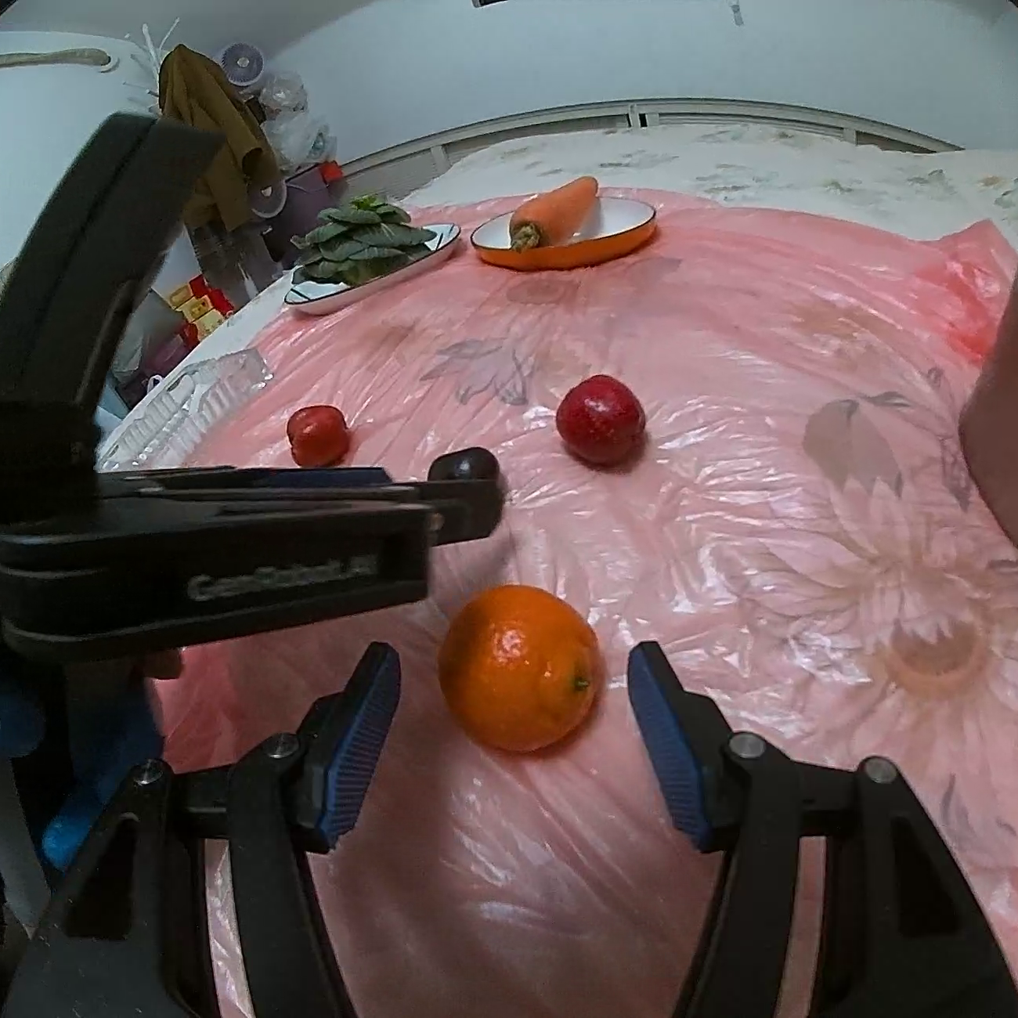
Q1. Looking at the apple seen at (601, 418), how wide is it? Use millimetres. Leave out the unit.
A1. 34

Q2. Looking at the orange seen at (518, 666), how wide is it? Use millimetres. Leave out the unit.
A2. 43

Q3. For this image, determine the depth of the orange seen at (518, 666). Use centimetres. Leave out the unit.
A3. 11.2

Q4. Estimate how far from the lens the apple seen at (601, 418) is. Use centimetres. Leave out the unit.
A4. 17.5

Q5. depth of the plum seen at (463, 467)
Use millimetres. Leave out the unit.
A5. 179

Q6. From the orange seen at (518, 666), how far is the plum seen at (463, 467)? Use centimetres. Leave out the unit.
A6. 8.9

